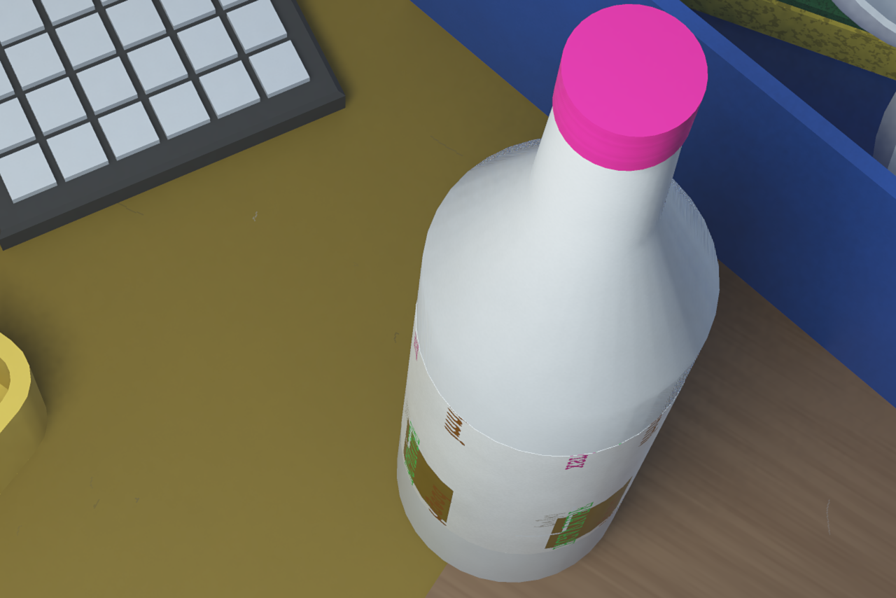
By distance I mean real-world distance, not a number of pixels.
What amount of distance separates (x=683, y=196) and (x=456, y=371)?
7.2 cm

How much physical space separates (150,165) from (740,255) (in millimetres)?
206

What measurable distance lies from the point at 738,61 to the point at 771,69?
0.444 ft

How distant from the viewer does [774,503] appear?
2.339 feet

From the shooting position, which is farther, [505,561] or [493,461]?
[505,561]

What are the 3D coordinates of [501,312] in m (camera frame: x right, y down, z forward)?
(0.013, 0.003, 0.508)

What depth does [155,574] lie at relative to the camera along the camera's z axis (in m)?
0.693

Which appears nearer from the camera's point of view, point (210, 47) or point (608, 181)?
point (608, 181)

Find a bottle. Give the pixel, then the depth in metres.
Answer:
(560, 310), 0.498 metres

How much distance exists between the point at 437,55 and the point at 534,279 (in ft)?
0.931

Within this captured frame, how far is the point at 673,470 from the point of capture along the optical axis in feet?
2.345

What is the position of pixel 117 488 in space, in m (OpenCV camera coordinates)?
(-0.110, 0.063, 0.702)

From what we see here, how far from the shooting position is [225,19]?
2.459 ft

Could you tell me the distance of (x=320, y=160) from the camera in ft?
2.454

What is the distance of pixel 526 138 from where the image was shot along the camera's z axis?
2.479 feet

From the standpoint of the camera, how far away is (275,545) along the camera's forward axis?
2.293 ft

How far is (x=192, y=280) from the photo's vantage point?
2.393ft

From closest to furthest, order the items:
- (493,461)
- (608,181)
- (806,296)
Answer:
(608,181)
(493,461)
(806,296)
